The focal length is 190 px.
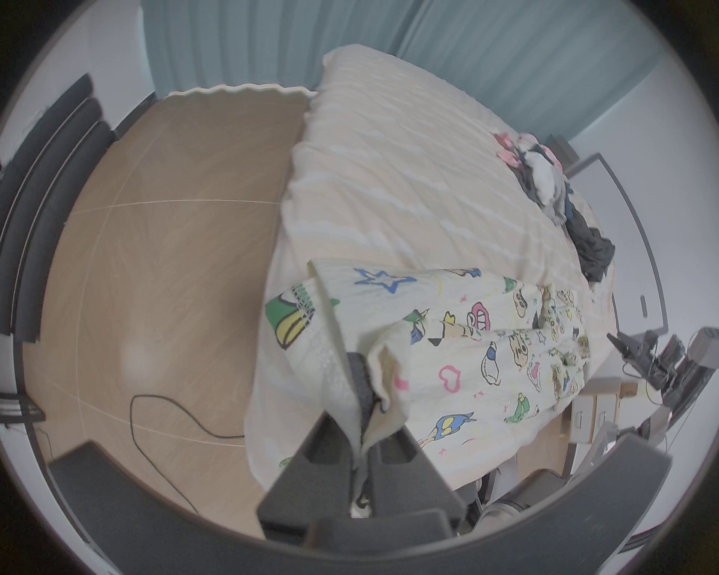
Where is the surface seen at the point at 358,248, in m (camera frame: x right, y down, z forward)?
(0.000, -0.041, 0.197)

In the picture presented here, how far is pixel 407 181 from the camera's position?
25.5 cm

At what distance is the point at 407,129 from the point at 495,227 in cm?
25.3

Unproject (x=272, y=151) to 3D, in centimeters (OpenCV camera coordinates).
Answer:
(-38.9, -61.2, 72.0)

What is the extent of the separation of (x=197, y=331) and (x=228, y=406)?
0.233 m

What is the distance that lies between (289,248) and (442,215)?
0.694ft

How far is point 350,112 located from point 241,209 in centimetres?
51.8

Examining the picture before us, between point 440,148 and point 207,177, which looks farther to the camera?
point 207,177

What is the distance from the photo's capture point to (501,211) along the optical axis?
0.324 metres

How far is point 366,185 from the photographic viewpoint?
8.95 inches

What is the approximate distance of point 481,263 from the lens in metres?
0.251

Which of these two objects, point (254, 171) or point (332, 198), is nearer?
point (332, 198)

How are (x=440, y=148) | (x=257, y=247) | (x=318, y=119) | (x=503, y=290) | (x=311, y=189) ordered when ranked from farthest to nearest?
1. (x=257, y=247)
2. (x=440, y=148)
3. (x=318, y=119)
4. (x=311, y=189)
5. (x=503, y=290)

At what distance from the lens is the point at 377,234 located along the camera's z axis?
0.678 ft

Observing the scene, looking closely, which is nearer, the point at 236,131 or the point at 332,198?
the point at 332,198

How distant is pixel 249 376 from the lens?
482mm

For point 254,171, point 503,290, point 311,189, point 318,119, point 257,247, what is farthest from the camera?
point 254,171

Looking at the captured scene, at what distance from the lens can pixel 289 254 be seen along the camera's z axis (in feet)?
0.624

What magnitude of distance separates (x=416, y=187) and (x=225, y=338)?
599 mm

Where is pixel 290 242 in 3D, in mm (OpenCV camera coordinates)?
(-72, -47, 194)

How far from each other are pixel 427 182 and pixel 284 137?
0.896 meters

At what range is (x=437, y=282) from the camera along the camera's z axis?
0.151 meters

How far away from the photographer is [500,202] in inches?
13.23
